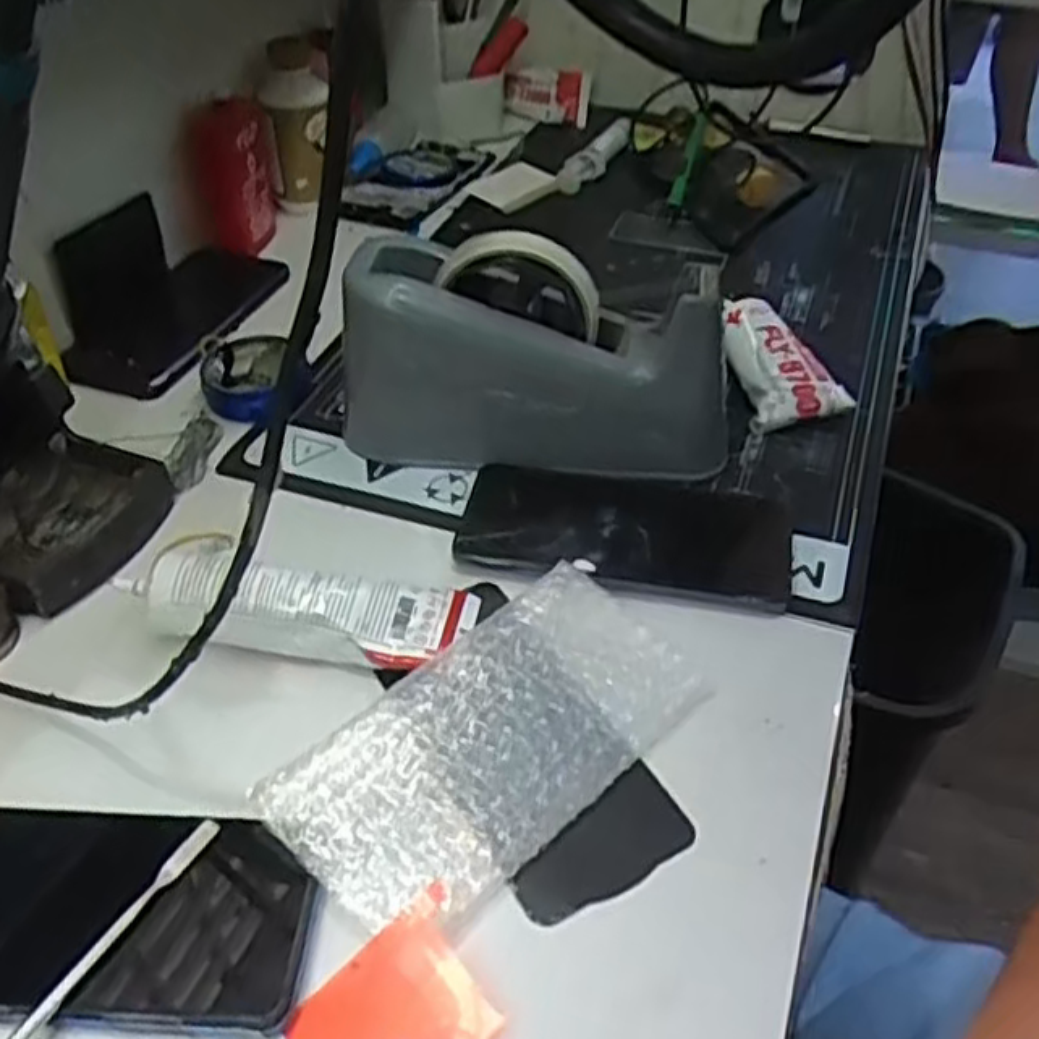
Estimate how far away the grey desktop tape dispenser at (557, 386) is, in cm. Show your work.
Endpoints: (343, 352), (725, 371)
Real size ≈ 20.0 cm
Size in pixels = √((725 - 343)² + (371 - 352)²) = 382 px
Focal length ≈ 1020 px
Depth = focal length × real size / size in pixels = 1020 × 20.0 / 382 = 53.4 cm
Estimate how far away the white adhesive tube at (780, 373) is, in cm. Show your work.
Endpoints: (745, 297), (795, 424)
Real size ≈ 7.9 cm
Size in pixels = √((795 - 745)² + (424 - 297)²) = 136 px
Depth = focal length × real size / size in pixels = 1020 × 7.9 / 136 = 59.2 cm
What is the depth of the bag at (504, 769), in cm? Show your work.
Endpoints: (322, 885), (660, 639)
Real size ≈ 16.6 cm
Size in pixels = √((660 - 322)² + (885 - 639)²) = 418 px
Depth = focal length × real size / size in pixels = 1020 × 16.6 / 418 = 40.5 cm
